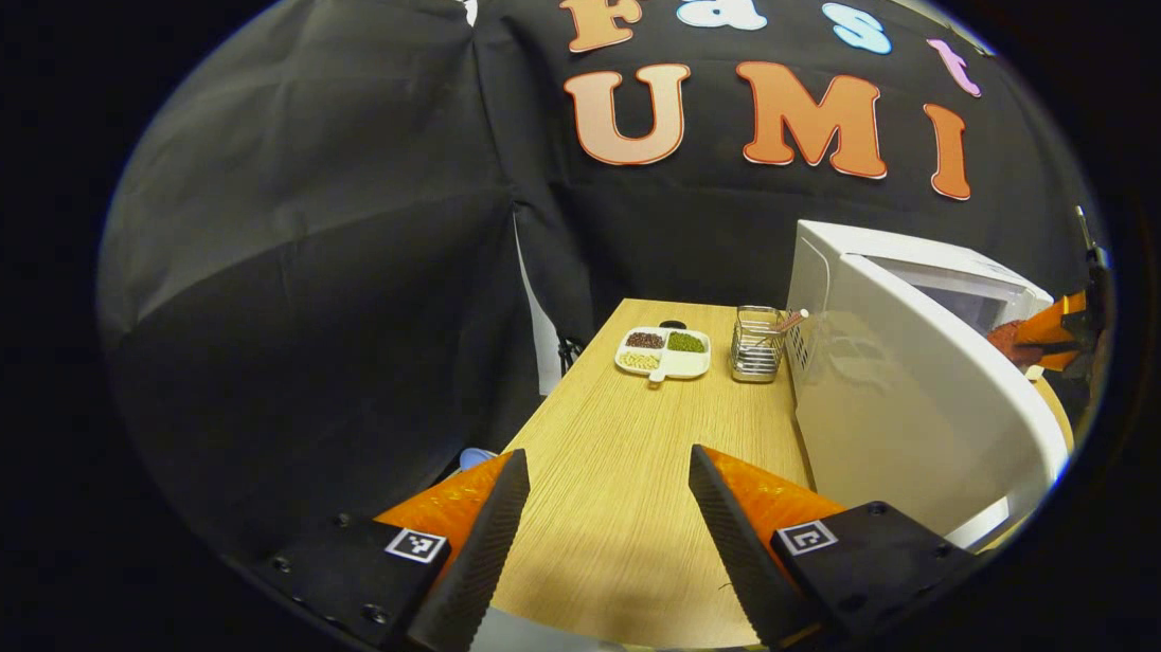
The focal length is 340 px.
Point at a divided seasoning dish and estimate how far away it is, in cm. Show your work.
Position in the image: (652, 359)
Edges: (615, 354), (710, 354)
Span in the image = 710 - 615 = 95 px
Real span ~ 15.5 cm
Depth = focal length * real span / span in the image = 340 * 15.5 / 95 = 55.5 cm
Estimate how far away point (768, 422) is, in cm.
38.2
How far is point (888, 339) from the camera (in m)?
0.187
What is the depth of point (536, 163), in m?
0.849
